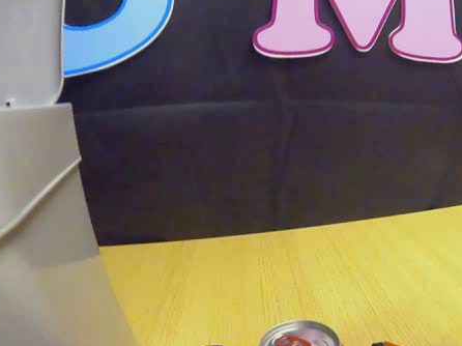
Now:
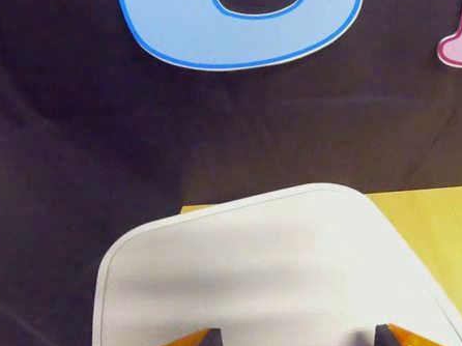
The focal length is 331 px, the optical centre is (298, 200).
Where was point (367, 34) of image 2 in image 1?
[180, 36]
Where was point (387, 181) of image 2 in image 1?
[250, 221]
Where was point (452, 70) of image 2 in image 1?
[276, 62]
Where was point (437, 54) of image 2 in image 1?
[253, 45]
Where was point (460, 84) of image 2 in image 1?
[292, 79]
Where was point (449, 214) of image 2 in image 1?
[325, 248]
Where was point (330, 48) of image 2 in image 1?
[147, 53]
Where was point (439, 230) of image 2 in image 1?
[311, 263]
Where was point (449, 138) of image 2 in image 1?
[300, 150]
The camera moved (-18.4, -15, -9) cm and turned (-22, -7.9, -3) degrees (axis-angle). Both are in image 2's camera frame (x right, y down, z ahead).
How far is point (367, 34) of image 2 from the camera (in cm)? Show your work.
Same point in image 1: (180, 36)
Lens distortion: too large to triangulate
Depth by eye ≈ 36.3 cm
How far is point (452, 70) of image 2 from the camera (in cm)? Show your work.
Same point in image 1: (276, 62)
Lens distortion: too large to triangulate
Depth by eye ≈ 41.0 cm
